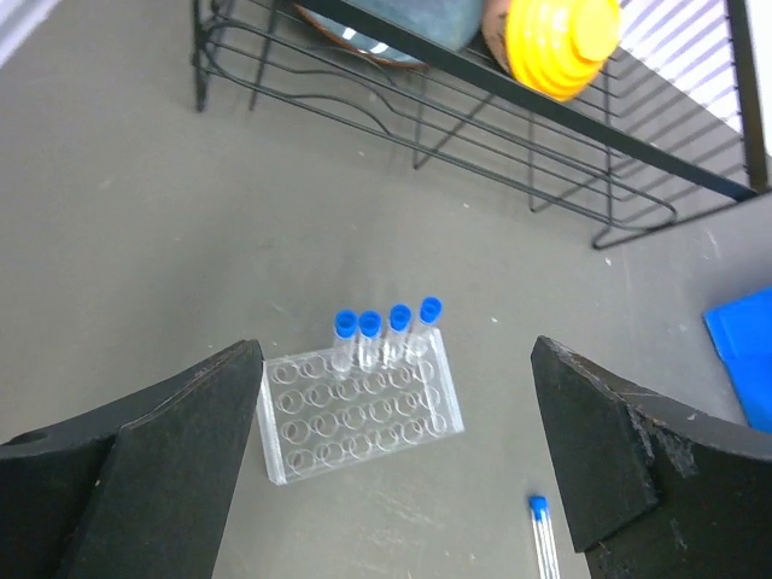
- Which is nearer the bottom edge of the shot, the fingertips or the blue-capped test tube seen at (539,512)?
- The blue-capped test tube seen at (539,512).
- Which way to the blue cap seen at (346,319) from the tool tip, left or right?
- Left.
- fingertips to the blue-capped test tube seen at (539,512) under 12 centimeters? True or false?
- False.
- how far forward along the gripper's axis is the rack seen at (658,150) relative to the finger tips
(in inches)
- Roughly 7.4 inches.
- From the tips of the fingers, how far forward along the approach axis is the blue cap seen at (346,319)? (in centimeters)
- Roughly 8.1 centimeters.
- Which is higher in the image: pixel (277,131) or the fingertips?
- Pixel (277,131).
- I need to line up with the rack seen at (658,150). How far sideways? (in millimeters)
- Right by 171 millimeters.
